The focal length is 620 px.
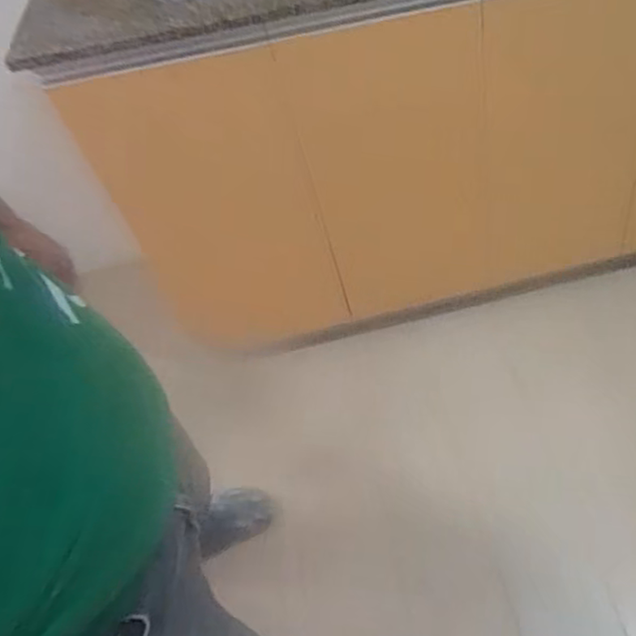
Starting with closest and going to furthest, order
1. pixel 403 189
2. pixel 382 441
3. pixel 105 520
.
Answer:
pixel 105 520, pixel 403 189, pixel 382 441

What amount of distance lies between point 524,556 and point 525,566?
23 millimetres

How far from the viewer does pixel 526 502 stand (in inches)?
53.38

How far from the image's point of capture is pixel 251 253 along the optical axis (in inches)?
58.96

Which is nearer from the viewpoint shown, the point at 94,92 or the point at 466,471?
the point at 94,92

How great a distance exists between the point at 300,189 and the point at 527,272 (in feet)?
1.796

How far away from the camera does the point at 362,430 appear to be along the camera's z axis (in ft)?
5.057

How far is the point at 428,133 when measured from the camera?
1.244 m

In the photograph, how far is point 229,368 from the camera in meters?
1.602

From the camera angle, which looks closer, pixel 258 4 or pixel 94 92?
pixel 258 4

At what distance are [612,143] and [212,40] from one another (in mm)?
740

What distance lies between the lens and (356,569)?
1.381 meters

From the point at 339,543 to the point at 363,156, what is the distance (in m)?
0.866

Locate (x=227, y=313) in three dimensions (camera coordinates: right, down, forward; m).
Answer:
(-0.201, -0.008, 1.560)

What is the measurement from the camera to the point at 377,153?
1303mm

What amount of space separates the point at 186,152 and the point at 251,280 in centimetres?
31.8

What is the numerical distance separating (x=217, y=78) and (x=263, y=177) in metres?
0.219

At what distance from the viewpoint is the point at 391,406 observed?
1.553m

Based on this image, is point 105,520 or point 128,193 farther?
point 128,193

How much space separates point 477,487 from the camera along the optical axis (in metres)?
1.410

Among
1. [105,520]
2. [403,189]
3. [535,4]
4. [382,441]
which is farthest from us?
[382,441]

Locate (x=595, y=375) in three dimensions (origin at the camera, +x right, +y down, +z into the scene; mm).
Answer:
(691, 143, 1424)

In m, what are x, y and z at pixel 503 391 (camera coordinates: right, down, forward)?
(0.476, 0.188, 1.499)
